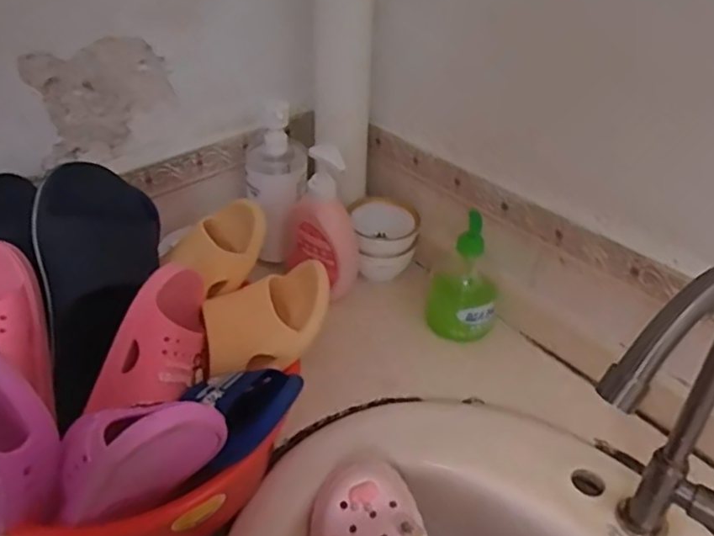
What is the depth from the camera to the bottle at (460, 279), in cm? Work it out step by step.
Edges: (474, 209), (456, 341)
Physical span across the view ≈ 15.9 cm
Span in the image = √((474 - 456)² + (341 - 209)²) = 133 px
Focal length ≈ 630 px
Depth = focal length × physical span / span in the image = 630 × 15.9 / 133 = 75.3 cm
